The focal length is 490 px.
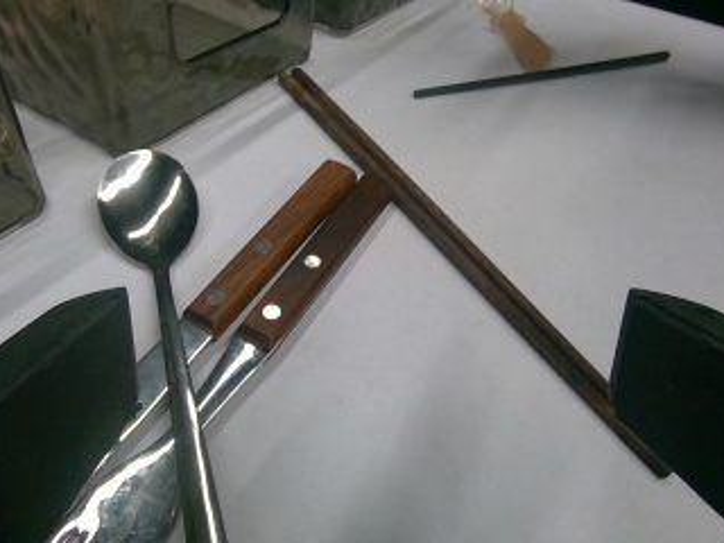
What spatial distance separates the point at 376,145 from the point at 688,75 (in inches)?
11.46

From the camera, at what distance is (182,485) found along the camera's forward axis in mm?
120

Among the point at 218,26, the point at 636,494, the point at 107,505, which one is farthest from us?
the point at 218,26

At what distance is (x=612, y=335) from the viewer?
186 millimetres

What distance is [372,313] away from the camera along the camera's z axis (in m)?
0.174

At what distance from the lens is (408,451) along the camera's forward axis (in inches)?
5.58

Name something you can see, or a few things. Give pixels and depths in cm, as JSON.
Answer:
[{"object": "spoon", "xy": [152, 243], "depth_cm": 17.1}]

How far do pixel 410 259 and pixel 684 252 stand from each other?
0.131m

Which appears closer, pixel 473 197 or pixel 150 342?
pixel 150 342

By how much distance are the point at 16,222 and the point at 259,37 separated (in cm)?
14.7

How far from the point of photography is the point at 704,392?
0.223 ft

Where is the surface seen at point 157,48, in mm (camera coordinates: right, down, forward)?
(-83, -90, 191)

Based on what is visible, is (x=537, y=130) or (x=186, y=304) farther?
(x=537, y=130)

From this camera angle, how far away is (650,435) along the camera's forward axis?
77 mm

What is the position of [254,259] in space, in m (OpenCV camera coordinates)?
(-0.038, -0.004, 0.168)

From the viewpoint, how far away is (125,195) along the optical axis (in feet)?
0.579

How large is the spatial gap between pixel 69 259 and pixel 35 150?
7.1 cm

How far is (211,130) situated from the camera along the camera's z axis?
23.4 cm
